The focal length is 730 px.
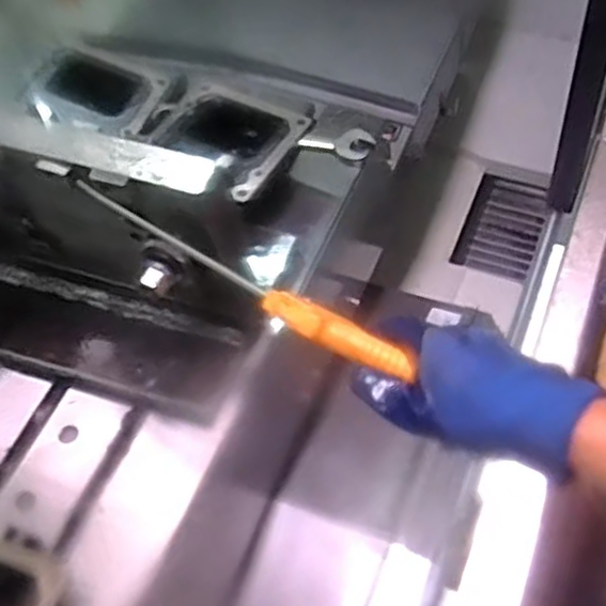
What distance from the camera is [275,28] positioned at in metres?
1.825

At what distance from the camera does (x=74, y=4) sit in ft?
7.991

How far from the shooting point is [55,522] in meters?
0.757

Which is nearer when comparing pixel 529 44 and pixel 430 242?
pixel 430 242

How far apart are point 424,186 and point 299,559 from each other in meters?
0.975

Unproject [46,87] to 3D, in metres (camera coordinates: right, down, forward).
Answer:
(-0.308, -0.258, 1.004)

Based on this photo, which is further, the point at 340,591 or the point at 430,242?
the point at 430,242

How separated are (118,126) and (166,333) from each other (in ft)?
1.009

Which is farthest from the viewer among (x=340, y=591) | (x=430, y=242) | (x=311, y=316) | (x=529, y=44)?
(x=529, y=44)

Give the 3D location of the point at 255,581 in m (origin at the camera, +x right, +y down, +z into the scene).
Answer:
(-0.059, 0.363, 0.920)

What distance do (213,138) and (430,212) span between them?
79.6 centimetres

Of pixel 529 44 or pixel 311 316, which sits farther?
pixel 529 44

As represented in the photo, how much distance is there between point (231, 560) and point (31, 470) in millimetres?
257

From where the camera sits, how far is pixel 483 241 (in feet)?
6.489

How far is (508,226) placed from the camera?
1.968 meters

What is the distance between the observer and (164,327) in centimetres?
84.2

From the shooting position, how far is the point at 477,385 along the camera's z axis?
0.400 meters

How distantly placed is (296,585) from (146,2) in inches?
53.10

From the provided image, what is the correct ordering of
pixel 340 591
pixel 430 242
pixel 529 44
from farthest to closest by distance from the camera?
pixel 529 44 → pixel 430 242 → pixel 340 591

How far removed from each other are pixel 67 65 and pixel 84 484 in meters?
0.568

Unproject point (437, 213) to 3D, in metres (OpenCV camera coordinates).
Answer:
(0.321, -0.202, 1.710)

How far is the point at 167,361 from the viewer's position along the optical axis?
2.648ft

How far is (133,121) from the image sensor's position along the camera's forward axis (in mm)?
991
